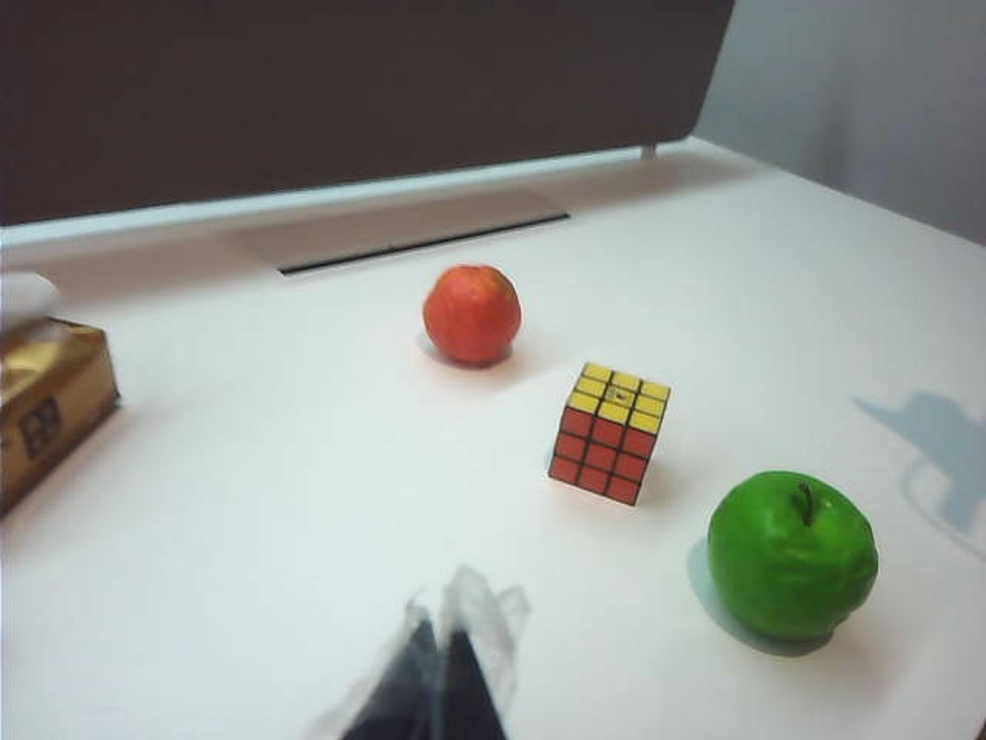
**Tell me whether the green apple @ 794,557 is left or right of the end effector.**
Right

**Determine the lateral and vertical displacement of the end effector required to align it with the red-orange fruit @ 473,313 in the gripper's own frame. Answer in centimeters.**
1.8 cm to the left, 12.6 cm down

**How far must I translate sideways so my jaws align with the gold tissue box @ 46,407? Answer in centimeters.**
23.5 cm to the left

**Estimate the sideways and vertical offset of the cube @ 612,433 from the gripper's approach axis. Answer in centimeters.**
6.9 cm to the right, 15.2 cm down

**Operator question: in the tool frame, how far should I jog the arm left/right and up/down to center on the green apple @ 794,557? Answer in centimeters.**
14.2 cm to the right, 15.6 cm down

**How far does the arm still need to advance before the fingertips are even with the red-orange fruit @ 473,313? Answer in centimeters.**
Roughly 39.2 cm

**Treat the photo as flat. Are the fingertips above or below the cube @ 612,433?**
Below

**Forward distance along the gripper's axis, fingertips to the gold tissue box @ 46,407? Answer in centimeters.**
Roughly 24.8 cm

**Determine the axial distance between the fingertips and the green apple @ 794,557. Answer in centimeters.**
Roughly 18.3 cm

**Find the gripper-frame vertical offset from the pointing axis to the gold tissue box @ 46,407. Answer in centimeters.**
11.7 cm down

